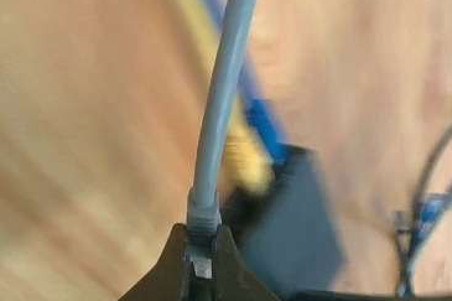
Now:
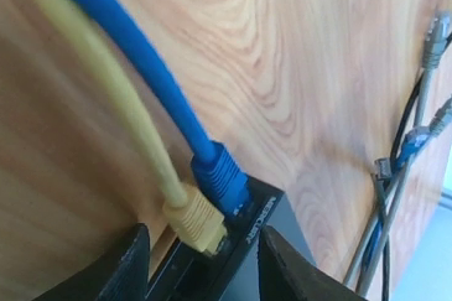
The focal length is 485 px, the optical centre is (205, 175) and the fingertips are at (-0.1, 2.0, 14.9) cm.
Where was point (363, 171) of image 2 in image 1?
[385, 235]
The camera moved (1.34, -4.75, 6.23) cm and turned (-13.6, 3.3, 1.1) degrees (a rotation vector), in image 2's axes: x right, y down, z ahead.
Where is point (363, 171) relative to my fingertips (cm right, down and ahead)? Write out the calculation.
Same point in image 1: (385, 235)
Lens distortion: small
Corrected for the turn = (385, 235) rotated by (13.6, -3.3, -1.1) degrees = (354, 116)
Shift in y = 116 - 171 = -55 px
Pixels from centre = 116 - 175 = -59 px
Depth = (focal length · move down - pixels from centre · move ahead) / shift = (485 · (-4.75) - (-59) · 6.23) / (-55) = (-2303.75 - (-367.57)) / (-55) = -1936.18 / (-55) = 35.2 cm
Right of the camera = (x - centre x) · depth / focal length = (363 - 205) · 35.2 / 485 = 11.5 cm
Down from the camera = (y - centre y) · depth / focal length = (171 - 175) · 35.2 / 485 = -0.3 cm
Offset = (right, down, depth) - fingertips = (11.5, -0.3, 35.2) - (-0.1, 2.0, 14.9) = (11.6, -2.3, 20.3) cm
Between the fingers? no
